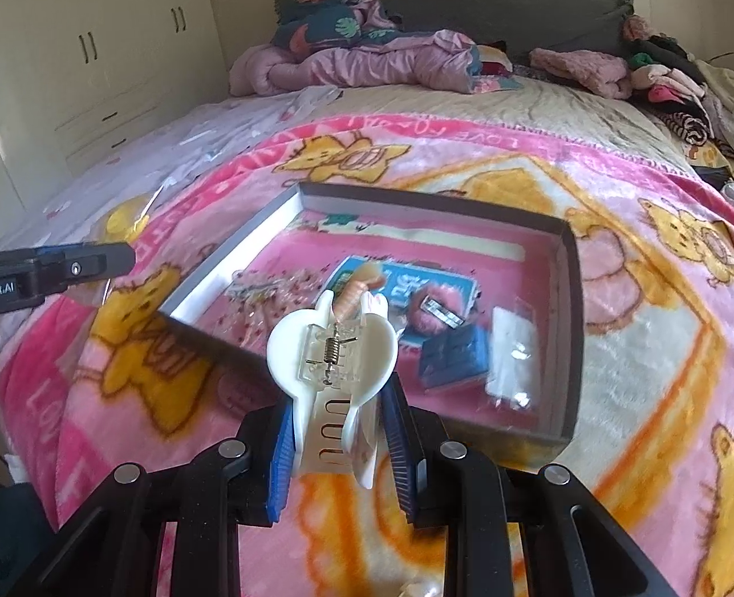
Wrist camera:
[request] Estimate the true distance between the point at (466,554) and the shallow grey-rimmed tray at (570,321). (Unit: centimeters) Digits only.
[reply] 22.3
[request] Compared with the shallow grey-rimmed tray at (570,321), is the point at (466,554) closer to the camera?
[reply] yes
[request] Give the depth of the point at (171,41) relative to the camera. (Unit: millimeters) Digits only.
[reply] 1744
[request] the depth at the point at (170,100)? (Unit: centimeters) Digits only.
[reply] 196.7
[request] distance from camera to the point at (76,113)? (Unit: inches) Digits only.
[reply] 52.9
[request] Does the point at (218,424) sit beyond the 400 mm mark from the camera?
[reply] no
